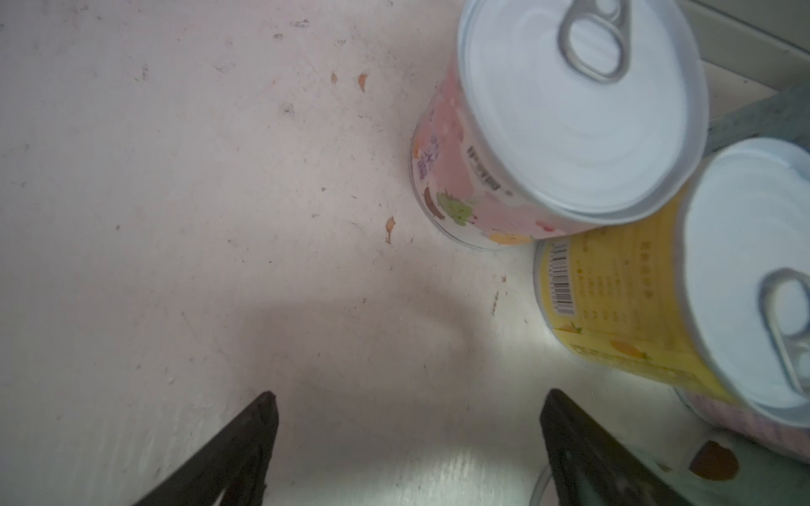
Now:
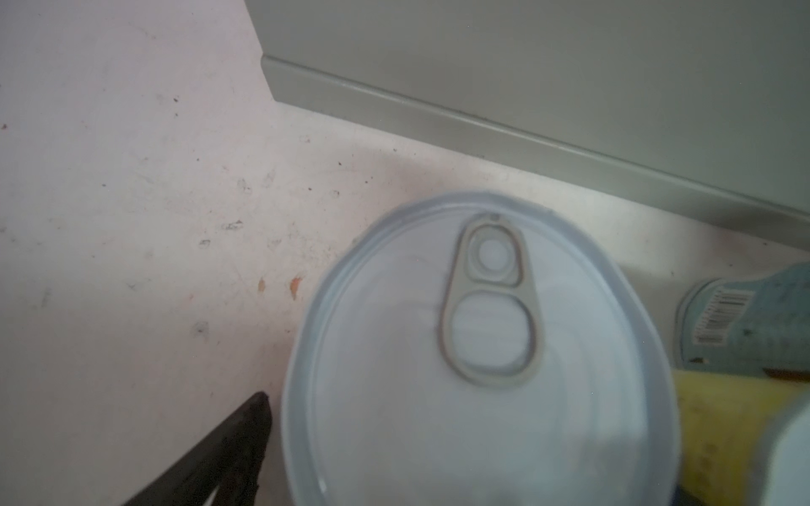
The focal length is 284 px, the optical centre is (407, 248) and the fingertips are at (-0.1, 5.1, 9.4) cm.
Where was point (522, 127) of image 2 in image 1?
out of view
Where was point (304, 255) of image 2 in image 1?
[367, 55]
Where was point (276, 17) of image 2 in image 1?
out of view
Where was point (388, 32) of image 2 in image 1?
out of view
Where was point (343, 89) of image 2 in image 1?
out of view
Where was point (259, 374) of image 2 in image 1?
[341, 148]
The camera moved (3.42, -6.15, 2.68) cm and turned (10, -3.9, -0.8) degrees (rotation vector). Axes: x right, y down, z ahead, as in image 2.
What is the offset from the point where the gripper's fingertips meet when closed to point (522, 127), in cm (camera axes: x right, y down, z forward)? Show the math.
In image 1: out of view, so can't triangulate
Depth by eye ≈ 12.1 cm
Right of the camera ≈ 4.9 cm
Down from the camera ≈ -4.8 cm
Offset = (right, down, depth) - fingertips = (4.9, -4.8, 12.1) - (-0.1, 5.1, 9.4) = (5.0, -9.9, 2.7) cm
Between the fingers? no
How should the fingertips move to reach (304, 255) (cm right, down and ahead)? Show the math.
In image 1: (367, 55)
Lens distortion: small, but non-square pixels can throw off triangulation
Depth by eye ≈ 11.6 cm
Right of the camera = (x - centre x) * depth / focal length = (304 - 407) * 11.6 / 284 = -4.2 cm
Down from the camera = (y - centre y) * depth / focal length = (255 - 248) * 11.6 / 284 = 0.3 cm
Offset = (right, down, depth) - fingertips = (-4.2, 0.3, 11.6) - (-0.1, 5.1, 9.4) = (-4.1, -4.8, 2.2) cm
Between the fingers? no
